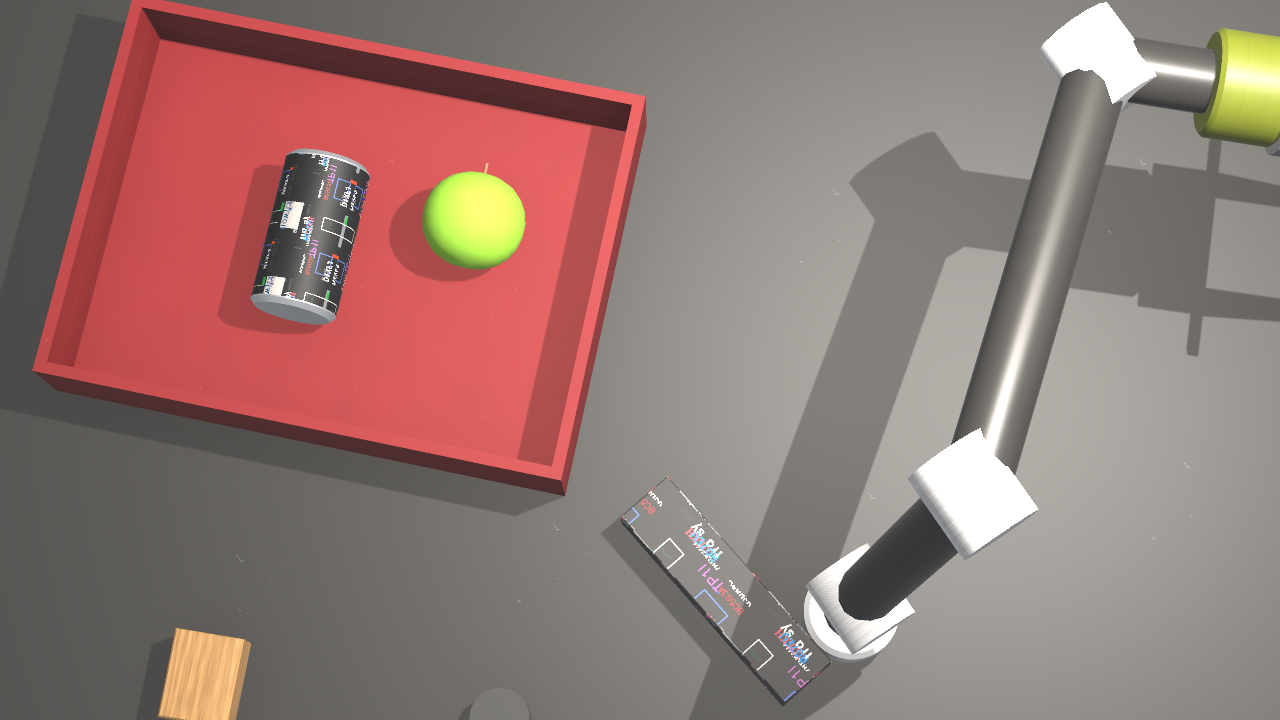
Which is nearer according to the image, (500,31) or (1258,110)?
(1258,110)

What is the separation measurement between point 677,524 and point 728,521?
0.054 m

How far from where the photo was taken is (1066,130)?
4.968 feet

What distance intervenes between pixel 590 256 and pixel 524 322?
2.87 inches

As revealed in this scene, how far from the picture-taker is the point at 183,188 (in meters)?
1.902

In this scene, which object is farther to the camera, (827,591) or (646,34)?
(646,34)

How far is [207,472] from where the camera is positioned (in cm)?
185.8

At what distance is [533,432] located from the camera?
185.9 centimetres

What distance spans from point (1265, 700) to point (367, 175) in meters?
0.783

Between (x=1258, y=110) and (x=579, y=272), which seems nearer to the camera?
(x=1258, y=110)

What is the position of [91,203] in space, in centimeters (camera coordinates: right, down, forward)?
(-41.3, -11.8, 183.2)

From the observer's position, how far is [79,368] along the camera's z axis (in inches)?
73.73

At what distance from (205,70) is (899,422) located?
2.004ft

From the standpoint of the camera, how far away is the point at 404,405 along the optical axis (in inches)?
73.39

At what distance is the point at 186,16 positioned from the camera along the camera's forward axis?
73.09 inches

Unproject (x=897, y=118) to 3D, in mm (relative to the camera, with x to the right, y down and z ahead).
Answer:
(202, -190, 1911)

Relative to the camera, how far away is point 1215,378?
1865mm
